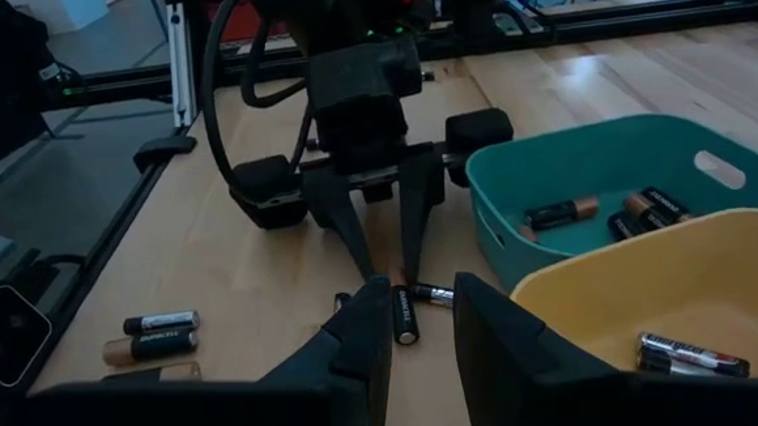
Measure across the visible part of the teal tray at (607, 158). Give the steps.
Physical size ~ 15.6 cm
Edge pixels: (477, 225), (740, 145)
Size in the image = sqrt((740 - 477)**2 + (225 - 145)**2) = 275 px
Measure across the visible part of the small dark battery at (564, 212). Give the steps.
Physical size ~ 5.3 cm
Edge pixels: (525, 222), (598, 204)
Size in the image = sqrt((598 - 525)**2 + (222 - 204)**2) = 75 px
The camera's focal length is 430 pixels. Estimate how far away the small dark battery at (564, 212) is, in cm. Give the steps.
Distance from the camera = focal length * physical size / size in the image = 430 * 5.3 / 75 = 30.4 cm
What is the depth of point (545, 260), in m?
0.205
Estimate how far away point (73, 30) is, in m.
3.535
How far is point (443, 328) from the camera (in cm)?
23.7
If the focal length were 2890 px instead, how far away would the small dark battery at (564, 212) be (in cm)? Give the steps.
Distance from the camera = focal length * physical size / size in the image = 2890 * 5.3 / 75 = 204.2 cm
